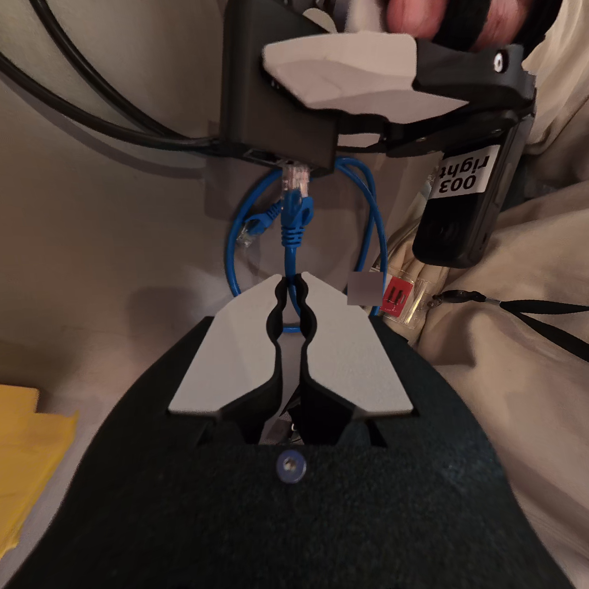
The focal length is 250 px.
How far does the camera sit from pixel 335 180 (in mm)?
224

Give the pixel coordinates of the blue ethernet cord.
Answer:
(291,258)

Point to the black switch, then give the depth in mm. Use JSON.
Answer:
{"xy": [274, 105], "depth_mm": 97}

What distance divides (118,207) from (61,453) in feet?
0.433

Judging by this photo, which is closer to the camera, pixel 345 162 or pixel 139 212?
pixel 139 212

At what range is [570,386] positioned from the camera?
0.248m

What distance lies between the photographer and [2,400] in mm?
128

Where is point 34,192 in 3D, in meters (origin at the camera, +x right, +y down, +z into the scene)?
(-0.131, -0.051, 0.125)

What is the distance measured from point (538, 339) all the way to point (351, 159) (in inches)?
11.32

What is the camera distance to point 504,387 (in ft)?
0.884

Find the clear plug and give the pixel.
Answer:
(294, 178)

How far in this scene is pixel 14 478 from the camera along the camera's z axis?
0.109 metres

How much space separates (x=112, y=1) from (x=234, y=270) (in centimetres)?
14.9

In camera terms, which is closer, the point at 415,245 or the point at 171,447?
the point at 171,447

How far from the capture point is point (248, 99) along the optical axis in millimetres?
92

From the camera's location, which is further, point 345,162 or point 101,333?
point 345,162

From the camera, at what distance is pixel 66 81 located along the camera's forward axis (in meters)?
0.119

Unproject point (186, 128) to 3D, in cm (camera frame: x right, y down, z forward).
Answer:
(-6.6, -10.1, 15.1)

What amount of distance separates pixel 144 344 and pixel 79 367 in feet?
0.125

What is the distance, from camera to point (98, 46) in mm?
121

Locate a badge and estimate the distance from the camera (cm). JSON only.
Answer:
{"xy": [398, 296], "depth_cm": 33.2}

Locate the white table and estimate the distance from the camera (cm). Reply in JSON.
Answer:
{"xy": [95, 255], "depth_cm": 14.6}
